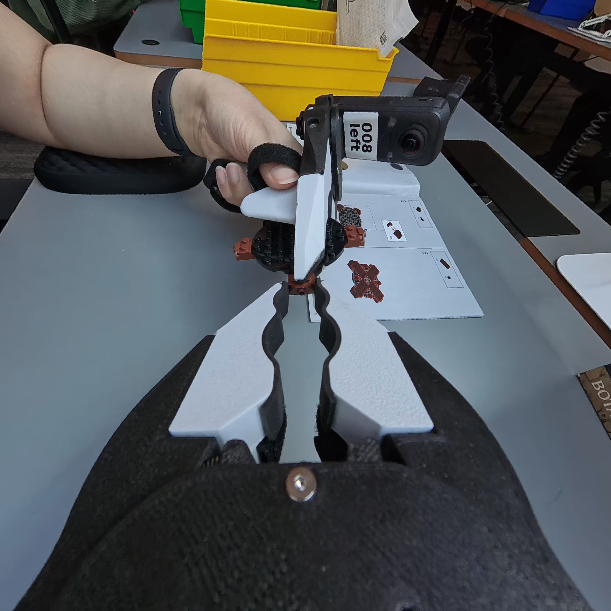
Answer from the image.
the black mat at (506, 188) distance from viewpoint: 39.9 centimeters.
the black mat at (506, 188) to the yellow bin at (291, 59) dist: 37.6 centimeters.
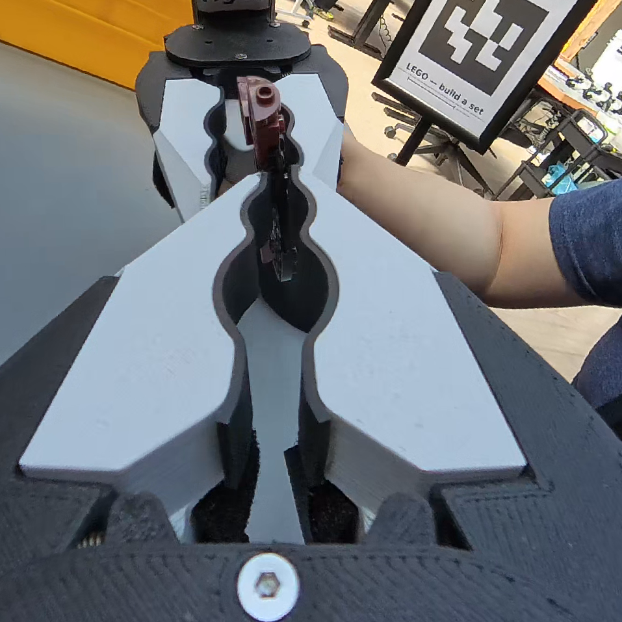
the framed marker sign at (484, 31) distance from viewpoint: 81.0 centimeters.
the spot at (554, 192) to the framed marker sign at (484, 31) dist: 165.2 centimeters.
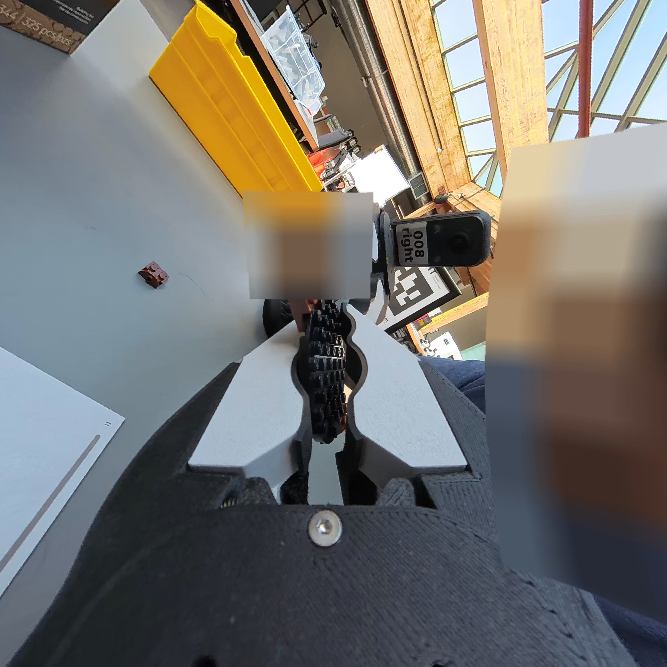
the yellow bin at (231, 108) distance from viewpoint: 37.5 centimeters.
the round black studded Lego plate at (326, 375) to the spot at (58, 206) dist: 20.7 centimeters.
